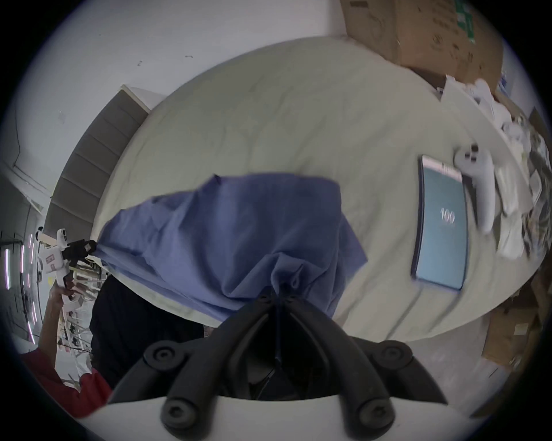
The distance from the camera to the point at (411,208) is 13.8 cm.
Between the point at (385,148) and the point at (409,239), the one more in the foreground is the point at (409,239).
Measured from the camera, the point at (211,269) is 17.9 cm away.
The depth of the point at (315,278) is 12.2 cm.
The distance from the camera to the point at (343,163) comes out to 17.9 cm.
The point at (146,182) lies at roughly 33.0 cm from the camera.
In the real scene, the point at (343,163) and the point at (211,269) are separated by 20.3 cm, point to point.
